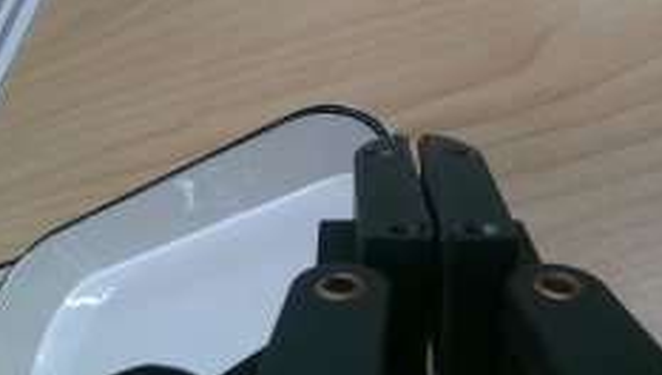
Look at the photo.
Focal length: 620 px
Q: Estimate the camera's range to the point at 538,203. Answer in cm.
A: About 15.5cm
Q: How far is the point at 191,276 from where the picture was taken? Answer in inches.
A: About 7.7in
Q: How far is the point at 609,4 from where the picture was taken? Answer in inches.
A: About 6.8in
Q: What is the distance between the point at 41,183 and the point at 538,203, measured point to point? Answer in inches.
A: About 8.1in
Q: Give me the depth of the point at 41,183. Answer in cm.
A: About 26.5cm
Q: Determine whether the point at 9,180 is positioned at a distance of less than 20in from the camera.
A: Yes
